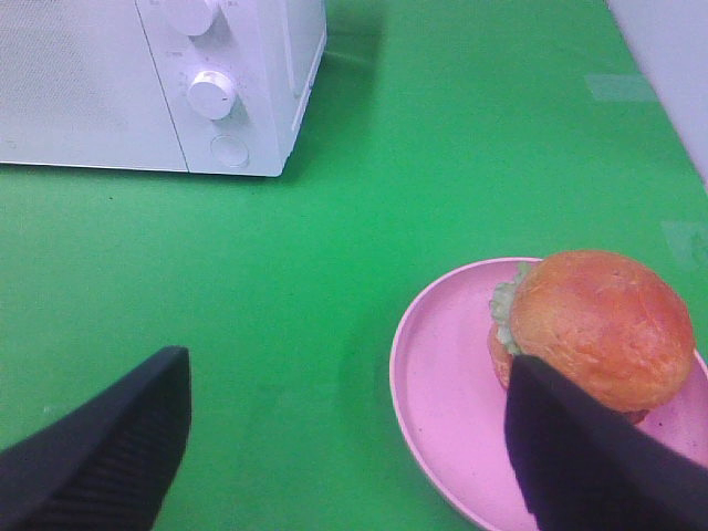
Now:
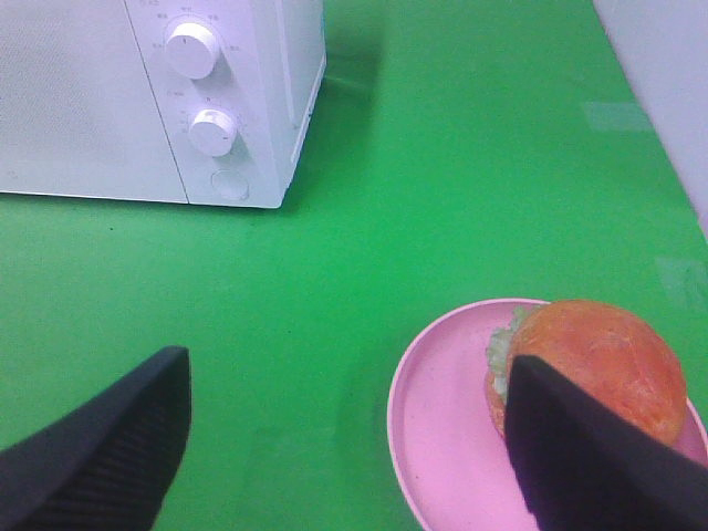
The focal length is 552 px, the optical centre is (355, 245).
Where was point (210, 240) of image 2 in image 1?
[211, 208]
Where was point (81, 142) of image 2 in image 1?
[80, 108]
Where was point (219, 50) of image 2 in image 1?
[217, 6]
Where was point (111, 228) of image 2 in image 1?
[111, 198]
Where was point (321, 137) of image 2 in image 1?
[322, 110]
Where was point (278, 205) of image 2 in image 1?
[278, 173]
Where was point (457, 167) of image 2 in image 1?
[459, 137]
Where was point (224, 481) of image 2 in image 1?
[225, 438]
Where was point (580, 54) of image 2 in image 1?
[582, 28]
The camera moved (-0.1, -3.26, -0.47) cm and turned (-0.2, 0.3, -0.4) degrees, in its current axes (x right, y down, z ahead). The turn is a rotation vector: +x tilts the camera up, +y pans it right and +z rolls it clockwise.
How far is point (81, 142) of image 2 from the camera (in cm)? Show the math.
Same point in image 1: (80, 108)
Lens distortion: small
Without the rotation = (80, 108) rotated by (0.2, -0.3, 0.4) degrees = (77, 104)
Parallax in y = 104 - 142 = -38 px
Pixels from centre = 104 - 245 = -141 px
Depth = (focal length * move down - pixels from centre * move ahead) / parallax = (552 * (-3.26) - (-141) * (-0.47)) / (-38) = (-1799.52 - 66.27) / (-38) = -1865.79 / (-38) = 49.1 cm
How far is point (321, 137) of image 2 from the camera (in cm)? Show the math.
Same point in image 1: (322, 110)
Lens distortion: small
Without the rotation = (322, 110) rotated by (0.2, -0.3, 0.4) degrees = (320, 108)
Parallax in y = 108 - 137 = -29 px
Pixels from centre = 108 - 245 = -137 px
Depth = (focal length * move down - pixels from centre * move ahead) / parallax = (552 * (-3.26) - (-137) * (-0.47)) / (-29) = (-1799.52 - 64.39) / (-29) = -1863.91 / (-29) = 64.3 cm
